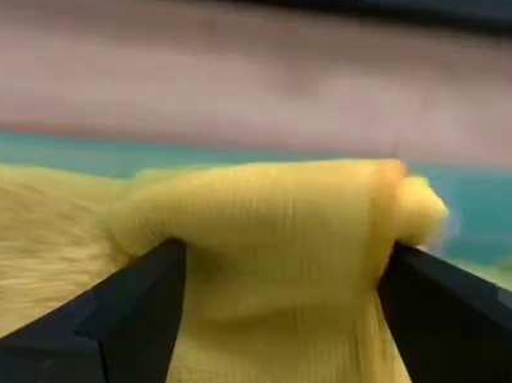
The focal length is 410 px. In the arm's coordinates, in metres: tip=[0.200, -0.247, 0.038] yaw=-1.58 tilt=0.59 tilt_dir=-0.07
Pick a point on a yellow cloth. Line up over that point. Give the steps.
Yellow cloth: at (309, 364)
Where the gripper would land: (282, 255)
Offset right in the image ≈ 0.007 m
Offset up in the image ≈ -0.029 m
Image right, in the arm's axes = (cos(yaw), sin(yaw)) = (cos(-1.58), sin(-1.58)) = (-0.009, -1.000)
Image up, in the arm's axes = (-sin(yaw), cos(yaw)) = (1.000, -0.009)
Move = offset right · image right + offset up · image up = 0.007 · (-0.009, -1.000) + (-0.029) · (1.000, -0.009) = (-0.029, -0.007) m
Goal = tip + move = (0.200, -0.247) + (-0.029, -0.007) = (0.171, -0.254) m
Length of the move = √((-0.029)² + (-0.007)²) = 0.030 m
Lined up already (within 0.02 m)? 0.030 ≥ 0.02, so no
